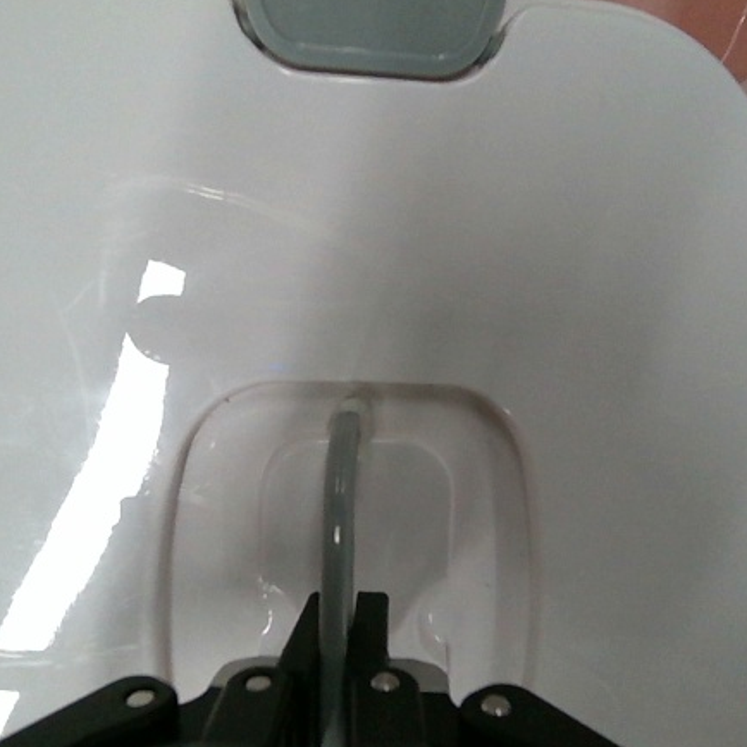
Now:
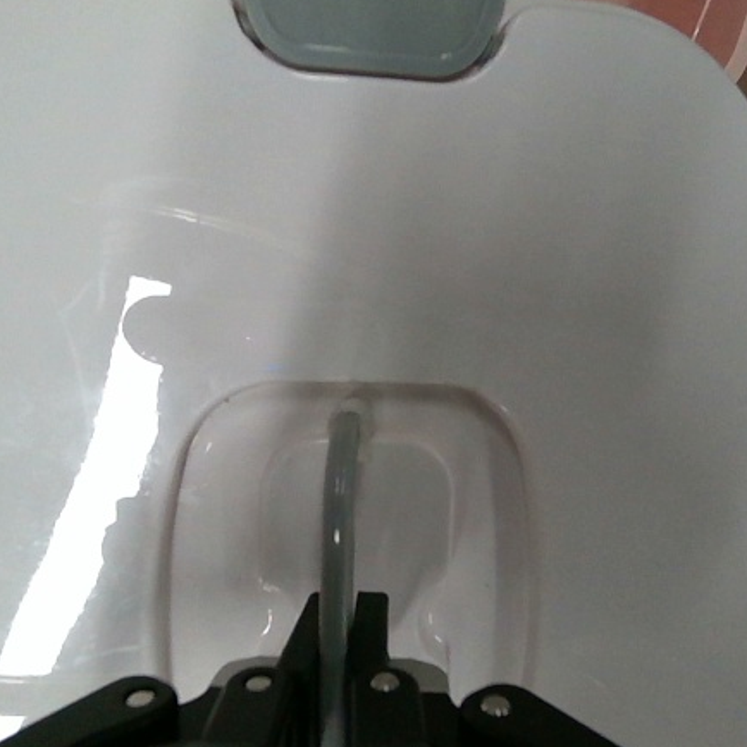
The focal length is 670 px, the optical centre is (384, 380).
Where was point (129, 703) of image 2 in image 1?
on the gripper
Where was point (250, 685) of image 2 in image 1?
on the gripper
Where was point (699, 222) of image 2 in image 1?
out of view
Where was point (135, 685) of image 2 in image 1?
on the gripper
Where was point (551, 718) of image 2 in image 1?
on the gripper
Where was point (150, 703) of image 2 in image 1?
on the gripper
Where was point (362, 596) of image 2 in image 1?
on the gripper
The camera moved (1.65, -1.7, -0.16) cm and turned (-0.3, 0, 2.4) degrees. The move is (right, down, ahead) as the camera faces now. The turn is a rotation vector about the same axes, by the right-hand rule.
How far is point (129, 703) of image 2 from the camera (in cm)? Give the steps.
In image 1: it moves with the camera, so can't triangulate
Depth by eye ≈ 10.8 cm
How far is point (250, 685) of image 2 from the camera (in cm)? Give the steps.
In image 1: it moves with the camera, so can't triangulate
Depth by eye ≈ 11.6 cm
